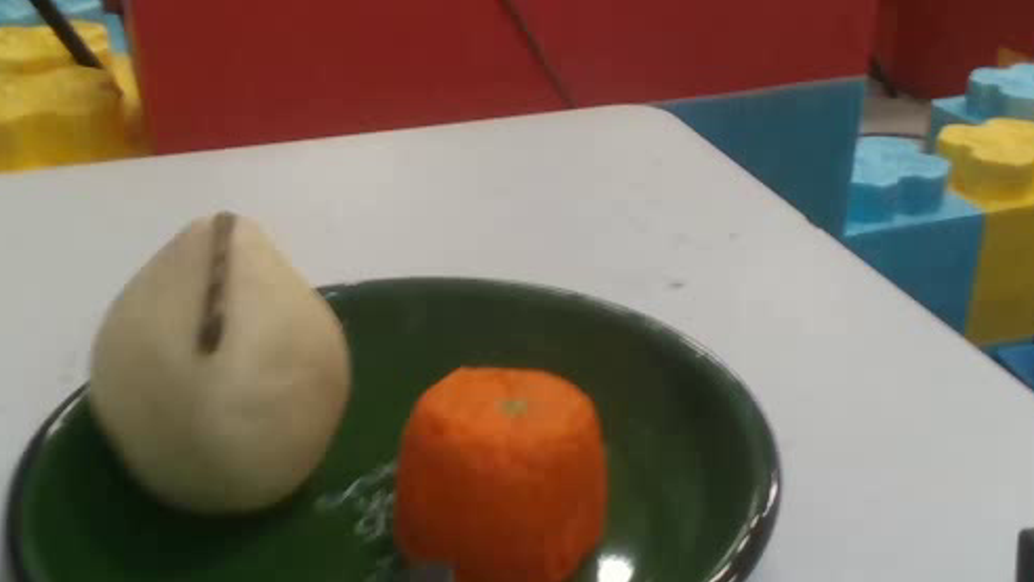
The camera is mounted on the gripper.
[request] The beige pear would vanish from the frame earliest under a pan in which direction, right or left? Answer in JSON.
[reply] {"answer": "right"}
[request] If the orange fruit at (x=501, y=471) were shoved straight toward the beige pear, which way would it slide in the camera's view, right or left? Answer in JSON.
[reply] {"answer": "left"}
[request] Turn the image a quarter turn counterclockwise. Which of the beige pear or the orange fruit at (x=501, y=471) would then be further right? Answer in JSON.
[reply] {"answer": "the orange fruit"}
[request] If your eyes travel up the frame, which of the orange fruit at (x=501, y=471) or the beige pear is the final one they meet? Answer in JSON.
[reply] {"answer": "the beige pear"}
